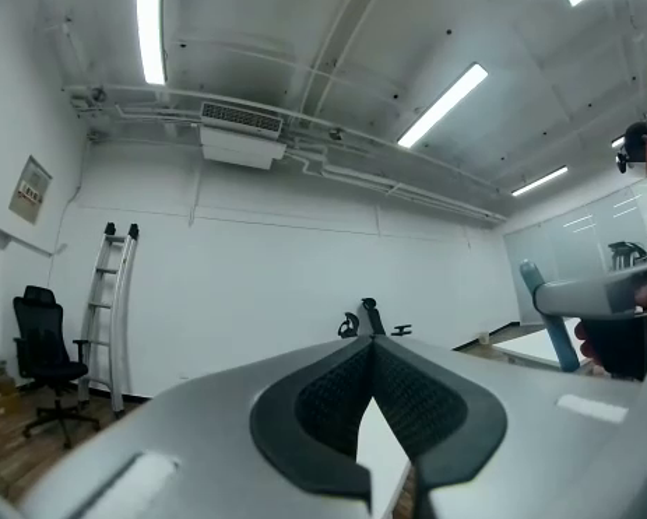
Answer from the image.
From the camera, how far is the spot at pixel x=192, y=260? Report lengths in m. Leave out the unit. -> 5.720
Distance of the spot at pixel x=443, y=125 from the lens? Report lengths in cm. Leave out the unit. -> 589.5
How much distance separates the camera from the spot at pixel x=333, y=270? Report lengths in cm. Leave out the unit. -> 677.9
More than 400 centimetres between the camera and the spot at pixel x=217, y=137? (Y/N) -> Y
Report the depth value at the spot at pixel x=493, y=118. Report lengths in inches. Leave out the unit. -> 197.7
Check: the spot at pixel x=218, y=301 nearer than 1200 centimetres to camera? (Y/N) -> Y
